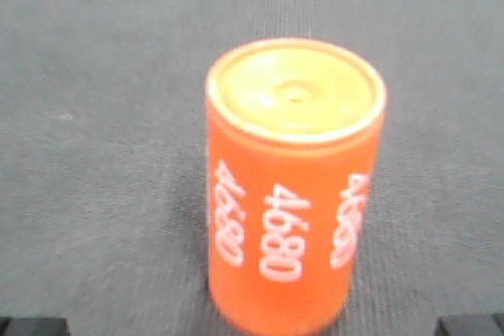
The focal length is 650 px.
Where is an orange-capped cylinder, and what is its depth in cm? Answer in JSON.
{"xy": [295, 106], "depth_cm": 14.7}
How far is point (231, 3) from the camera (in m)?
0.34
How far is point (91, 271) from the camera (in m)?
0.21
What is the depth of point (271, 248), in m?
0.16
